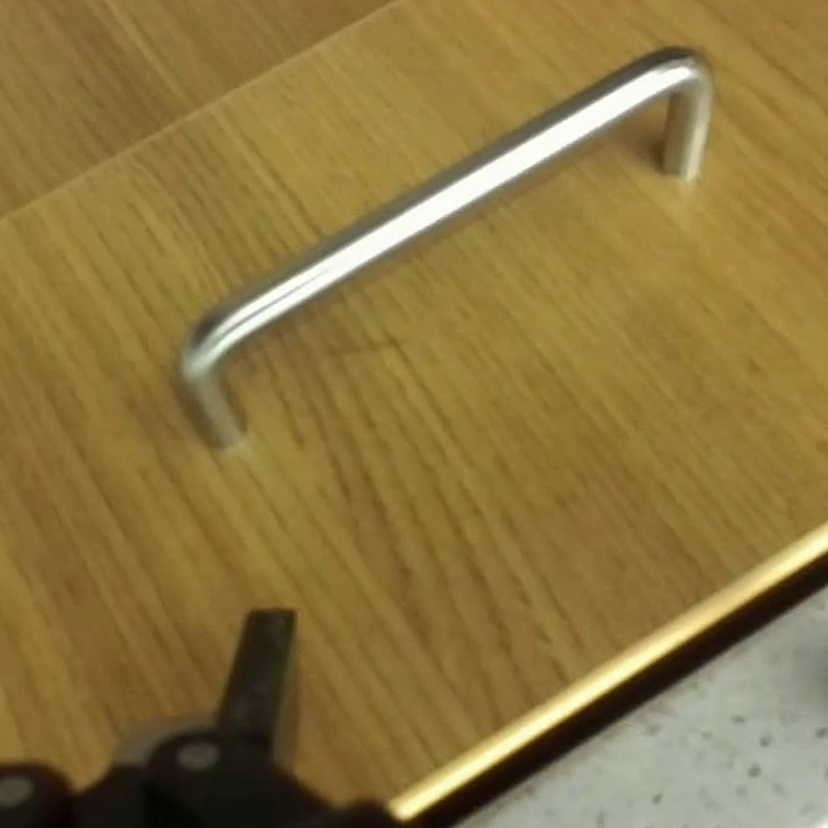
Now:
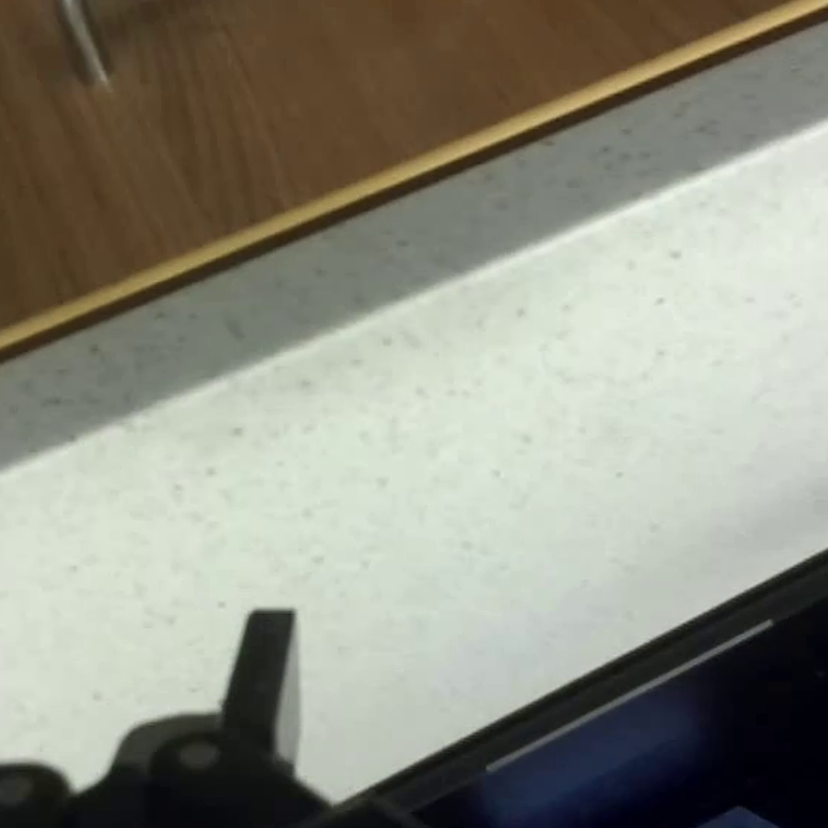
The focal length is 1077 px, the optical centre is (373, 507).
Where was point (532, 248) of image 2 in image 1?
out of view
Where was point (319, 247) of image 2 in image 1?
[640, 744]
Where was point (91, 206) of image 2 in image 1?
hidden
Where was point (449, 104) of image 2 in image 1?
[761, 475]
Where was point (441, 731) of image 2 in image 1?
out of view
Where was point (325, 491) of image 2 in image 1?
out of view
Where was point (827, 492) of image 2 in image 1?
out of view
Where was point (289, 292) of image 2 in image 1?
out of view
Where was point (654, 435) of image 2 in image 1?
out of view
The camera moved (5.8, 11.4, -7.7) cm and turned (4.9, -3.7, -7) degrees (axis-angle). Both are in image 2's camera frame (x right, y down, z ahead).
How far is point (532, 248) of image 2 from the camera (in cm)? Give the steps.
Same point in image 1: out of view, so can't triangulate
Estimated depth ≈ 22.8 cm
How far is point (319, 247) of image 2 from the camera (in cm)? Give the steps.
Same point in image 1: (640, 744)
Lens distortion: small
Corrected for the turn = (640, 744) rotated by (-4.9, 3.7, 7) degrees = (684, 884)
Parallax in y = 884 - 247 = 637 px
Pixels from centre = 884 - 507 = 377 px
Depth = (focal length × move down - pixels from centre × move ahead) / parallax = (1077 × 11.4 - 377 × (-7.7)) / 637 = (12277.8 - (-2902.9)) / 637 = 15180.7 / 637 = 23.8 cm
